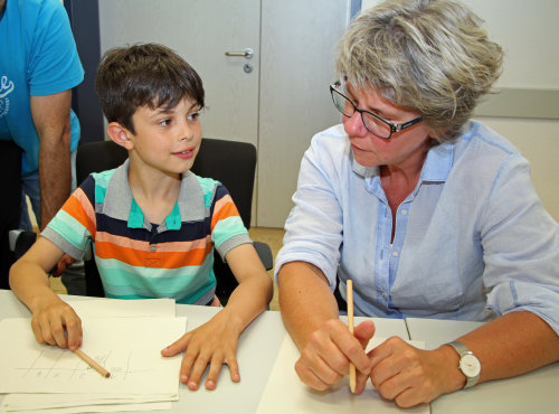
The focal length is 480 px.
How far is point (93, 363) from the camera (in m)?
0.841
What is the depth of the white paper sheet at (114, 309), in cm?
103.9
